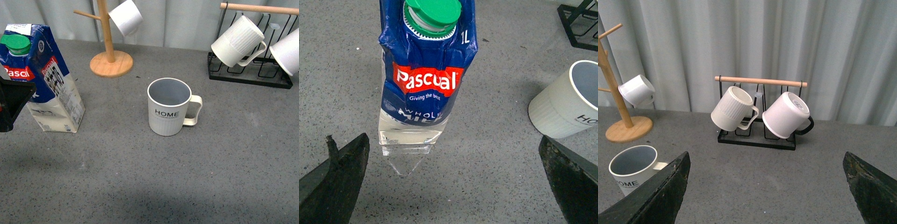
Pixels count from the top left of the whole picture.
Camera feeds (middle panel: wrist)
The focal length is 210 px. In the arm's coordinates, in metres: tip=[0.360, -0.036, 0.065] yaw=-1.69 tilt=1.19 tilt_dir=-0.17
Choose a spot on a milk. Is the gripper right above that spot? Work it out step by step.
Milk: pixel (426, 65)
Where the gripper would land: (420, 209)
Gap right in the image ≈ -0.017 m, after correcting for the viewing angle (in raw pixels, the point is right of the landing spot)
Gap up in the image ≈ 0.045 m
Image right, in the arm's axes = (cos(yaw), sin(yaw)) = (cos(-1.69), sin(-1.69)) = (-0.119, -0.993)
Image up, in the arm's axes = (-sin(yaw), cos(yaw)) = (0.993, -0.119)
Move = gap right × image right + gap up × image up = -0.017 × (-0.119, -0.993) + 0.045 × (0.993, -0.119) = (0.047, 0.012) m
New position = tip + move = (0.360, -0.036) + (0.047, 0.012) = (0.407, -0.024) m
Length of the move = √(0.047² + 0.012²) = 0.049 m
Lined up (within 0.02 m)? 0.049 ≥ 0.02, so no
